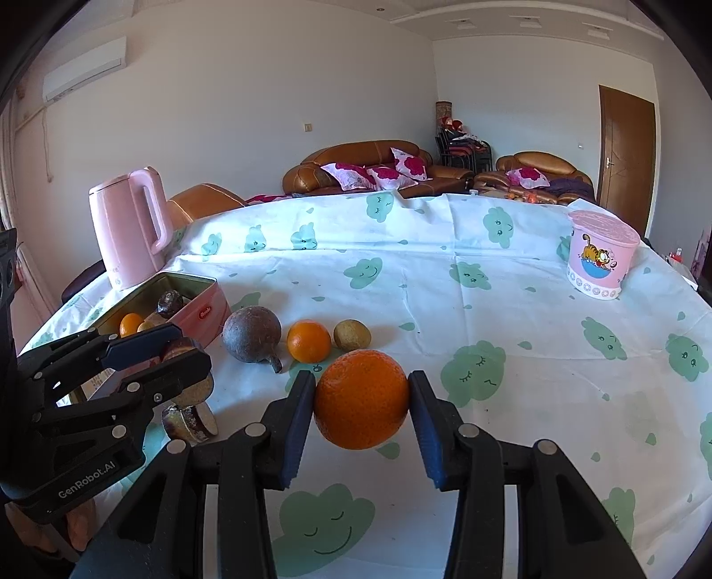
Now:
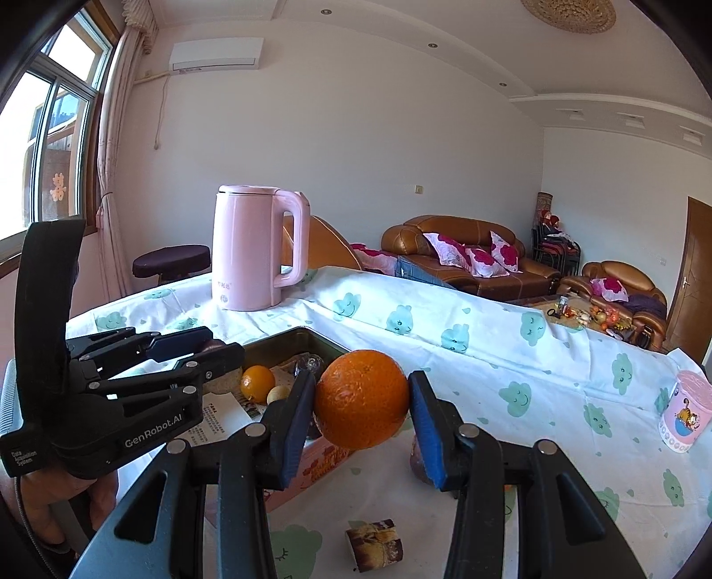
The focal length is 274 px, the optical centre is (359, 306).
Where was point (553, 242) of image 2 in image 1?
[460, 145]
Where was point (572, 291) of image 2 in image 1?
[489, 186]
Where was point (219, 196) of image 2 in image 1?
[90, 198]
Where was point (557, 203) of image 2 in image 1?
[458, 109]
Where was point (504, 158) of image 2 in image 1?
[392, 77]
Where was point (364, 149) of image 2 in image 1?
[244, 105]
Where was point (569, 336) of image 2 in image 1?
[424, 203]
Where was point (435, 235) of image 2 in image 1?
[332, 165]
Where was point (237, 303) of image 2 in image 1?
[128, 280]
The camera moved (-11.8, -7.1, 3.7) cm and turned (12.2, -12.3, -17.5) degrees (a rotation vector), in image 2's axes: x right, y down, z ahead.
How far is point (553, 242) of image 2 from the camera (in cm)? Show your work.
Match in image 1: (460, 145)
Lens distortion: too large to triangulate
Depth ≈ 296.3 cm
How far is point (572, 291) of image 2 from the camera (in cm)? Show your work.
Match in image 1: (489, 186)
Lens distortion: too large to triangulate
Depth ≈ 243.6 cm
